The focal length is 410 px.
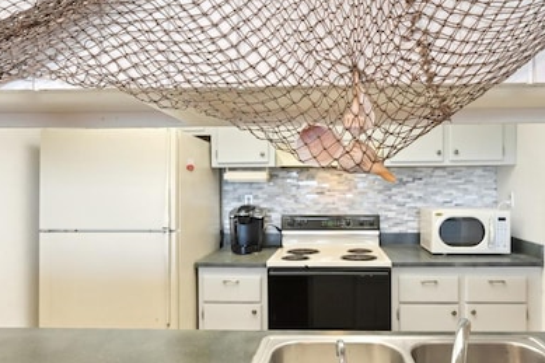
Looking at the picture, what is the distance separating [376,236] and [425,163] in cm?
69

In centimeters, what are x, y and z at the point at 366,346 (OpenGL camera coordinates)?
(32, -56, -137)

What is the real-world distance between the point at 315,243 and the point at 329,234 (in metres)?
0.13

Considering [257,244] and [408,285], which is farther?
[257,244]

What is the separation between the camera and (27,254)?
270cm

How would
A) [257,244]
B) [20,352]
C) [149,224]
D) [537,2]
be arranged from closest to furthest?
[537,2] → [20,352] → [149,224] → [257,244]

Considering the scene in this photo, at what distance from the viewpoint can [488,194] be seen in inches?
121

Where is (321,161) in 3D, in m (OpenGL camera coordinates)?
(0.07, 0.03, -0.59)

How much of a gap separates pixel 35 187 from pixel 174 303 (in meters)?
1.17

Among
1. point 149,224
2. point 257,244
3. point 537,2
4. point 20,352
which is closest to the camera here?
point 537,2

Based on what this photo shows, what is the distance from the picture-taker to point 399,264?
8.42ft

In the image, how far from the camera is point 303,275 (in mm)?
2601

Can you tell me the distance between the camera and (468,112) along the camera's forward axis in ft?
2.94

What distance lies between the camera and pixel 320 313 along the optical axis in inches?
101

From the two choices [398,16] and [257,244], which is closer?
[398,16]

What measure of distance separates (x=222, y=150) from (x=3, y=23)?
7.93ft

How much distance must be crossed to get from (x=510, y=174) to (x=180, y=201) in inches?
91.1

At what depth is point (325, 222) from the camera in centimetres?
323

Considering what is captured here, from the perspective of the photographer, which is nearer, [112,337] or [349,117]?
[349,117]

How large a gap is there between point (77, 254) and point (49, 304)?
0.32 meters

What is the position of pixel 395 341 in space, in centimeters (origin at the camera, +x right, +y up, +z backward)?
(42, -54, -136)

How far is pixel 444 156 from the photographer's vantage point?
2868 mm

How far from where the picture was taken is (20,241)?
8.77ft
